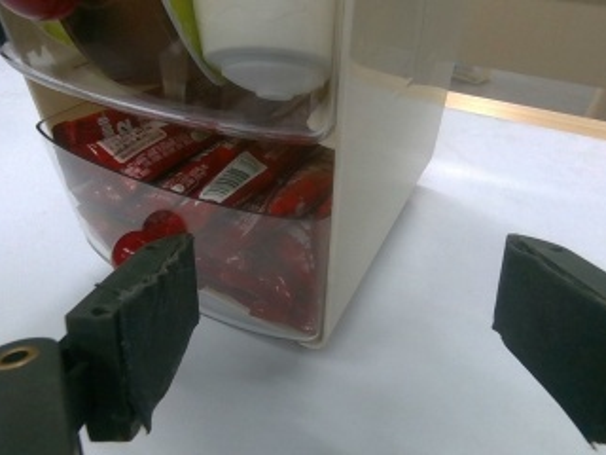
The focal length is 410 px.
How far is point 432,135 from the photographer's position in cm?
22.7

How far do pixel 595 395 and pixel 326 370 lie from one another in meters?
0.111

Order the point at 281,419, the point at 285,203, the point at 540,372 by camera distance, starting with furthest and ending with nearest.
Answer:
1. the point at 281,419
2. the point at 285,203
3. the point at 540,372

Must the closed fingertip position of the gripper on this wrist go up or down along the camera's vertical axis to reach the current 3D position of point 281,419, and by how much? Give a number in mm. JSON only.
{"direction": "down", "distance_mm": 65}

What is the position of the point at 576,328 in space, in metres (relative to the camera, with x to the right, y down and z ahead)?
(0.049, 0.018, 0.073)

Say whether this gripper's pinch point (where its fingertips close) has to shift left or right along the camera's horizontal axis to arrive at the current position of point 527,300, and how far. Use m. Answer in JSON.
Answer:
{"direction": "right", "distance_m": 0.036}

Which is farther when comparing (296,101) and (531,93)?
(531,93)

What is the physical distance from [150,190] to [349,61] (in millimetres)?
86

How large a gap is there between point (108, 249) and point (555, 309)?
164 millimetres

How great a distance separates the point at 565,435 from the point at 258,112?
0.157 m

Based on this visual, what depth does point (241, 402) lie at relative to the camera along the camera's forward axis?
157 millimetres

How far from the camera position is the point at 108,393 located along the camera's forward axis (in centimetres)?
6.5

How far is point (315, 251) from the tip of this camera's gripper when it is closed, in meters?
0.014

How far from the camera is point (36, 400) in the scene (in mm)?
51

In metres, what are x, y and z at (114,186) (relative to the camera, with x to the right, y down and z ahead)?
(-0.069, -0.015, 0.152)

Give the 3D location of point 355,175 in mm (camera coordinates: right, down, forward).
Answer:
(15, -15, 117)

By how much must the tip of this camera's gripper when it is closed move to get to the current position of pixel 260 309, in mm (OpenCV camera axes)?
(-26, 24, 41)

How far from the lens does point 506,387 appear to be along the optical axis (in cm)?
16.3

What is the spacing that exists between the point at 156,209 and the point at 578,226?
23.4 cm

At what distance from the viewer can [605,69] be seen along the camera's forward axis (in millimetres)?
1254

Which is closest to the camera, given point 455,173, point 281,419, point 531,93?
point 281,419

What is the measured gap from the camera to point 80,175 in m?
0.157

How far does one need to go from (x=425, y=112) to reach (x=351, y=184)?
9.0 centimetres

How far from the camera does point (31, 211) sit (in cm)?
24.5

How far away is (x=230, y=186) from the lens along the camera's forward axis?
0.467 feet

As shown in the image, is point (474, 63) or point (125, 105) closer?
point (125, 105)
